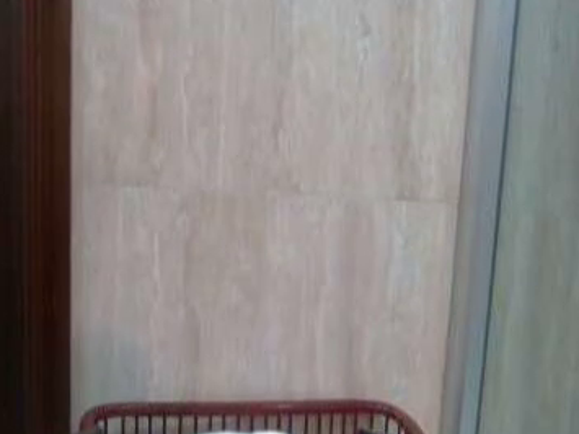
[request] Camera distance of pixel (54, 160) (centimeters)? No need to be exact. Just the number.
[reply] 58
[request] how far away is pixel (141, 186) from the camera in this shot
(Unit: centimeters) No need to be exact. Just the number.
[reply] 62
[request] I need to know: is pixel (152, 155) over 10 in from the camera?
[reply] Yes.
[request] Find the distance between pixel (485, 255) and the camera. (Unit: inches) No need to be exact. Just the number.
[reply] 29
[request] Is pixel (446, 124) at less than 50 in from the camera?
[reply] Yes.
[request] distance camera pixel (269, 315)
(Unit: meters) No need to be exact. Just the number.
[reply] 0.67
